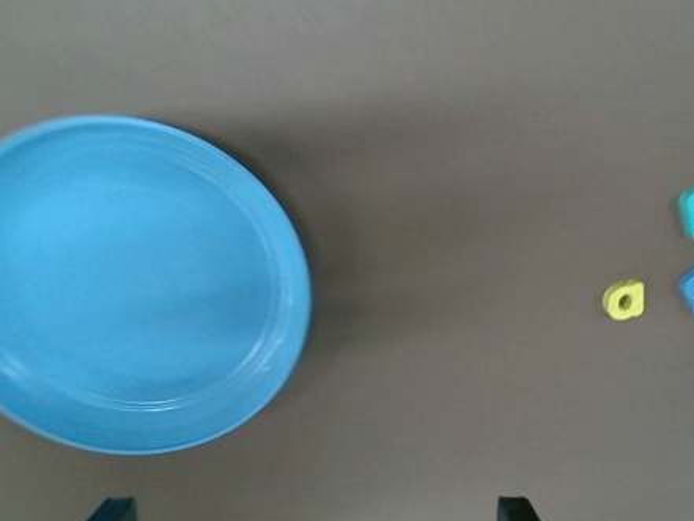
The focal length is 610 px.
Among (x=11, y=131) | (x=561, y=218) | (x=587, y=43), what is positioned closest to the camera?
(x=11, y=131)

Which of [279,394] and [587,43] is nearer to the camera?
[587,43]

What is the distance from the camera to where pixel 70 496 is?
39.3 centimetres

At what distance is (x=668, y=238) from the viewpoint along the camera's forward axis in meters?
0.389

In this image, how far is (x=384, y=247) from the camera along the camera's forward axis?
36.6 centimetres

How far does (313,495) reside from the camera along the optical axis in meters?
0.418

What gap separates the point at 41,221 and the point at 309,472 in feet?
0.759

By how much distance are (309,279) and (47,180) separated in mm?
145

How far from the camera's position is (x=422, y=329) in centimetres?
38.7

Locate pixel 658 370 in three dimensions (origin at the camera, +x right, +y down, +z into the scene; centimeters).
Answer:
(22.1, 7.8, 42.3)

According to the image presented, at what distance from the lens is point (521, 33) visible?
335 millimetres

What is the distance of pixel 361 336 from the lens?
1.257ft

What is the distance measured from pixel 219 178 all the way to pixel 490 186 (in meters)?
0.157

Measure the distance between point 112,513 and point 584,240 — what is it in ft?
1.066

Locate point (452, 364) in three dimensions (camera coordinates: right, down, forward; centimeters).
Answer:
(7.0, 6.9, 39.8)

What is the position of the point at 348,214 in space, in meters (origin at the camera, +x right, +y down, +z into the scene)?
(0.001, -0.026, 0.356)

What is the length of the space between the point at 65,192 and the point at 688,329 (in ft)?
1.328

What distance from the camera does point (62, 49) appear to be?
1.012 feet

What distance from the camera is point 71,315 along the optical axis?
0.348 metres

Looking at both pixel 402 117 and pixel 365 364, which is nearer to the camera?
pixel 402 117

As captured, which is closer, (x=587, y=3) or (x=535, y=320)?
(x=587, y=3)

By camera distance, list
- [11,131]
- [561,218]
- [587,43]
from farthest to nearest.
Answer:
1. [561,218]
2. [587,43]
3. [11,131]

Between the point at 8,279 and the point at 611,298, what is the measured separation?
1.185 feet
